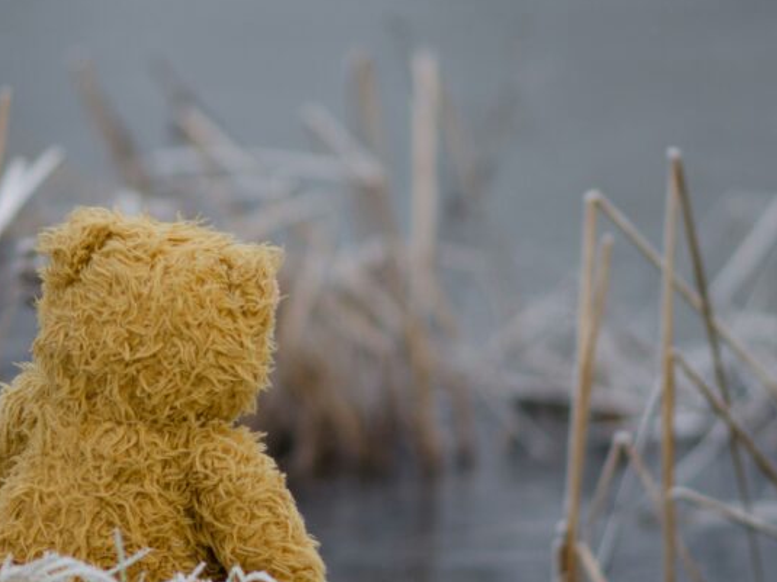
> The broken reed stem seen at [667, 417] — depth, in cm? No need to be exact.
146 centimeters
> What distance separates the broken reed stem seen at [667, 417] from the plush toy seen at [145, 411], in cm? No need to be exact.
46 centimeters
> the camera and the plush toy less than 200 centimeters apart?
yes
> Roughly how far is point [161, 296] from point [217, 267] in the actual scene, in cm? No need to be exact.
4 centimeters
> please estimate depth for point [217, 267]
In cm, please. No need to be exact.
113 centimeters
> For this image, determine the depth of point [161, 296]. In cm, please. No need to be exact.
112 centimeters
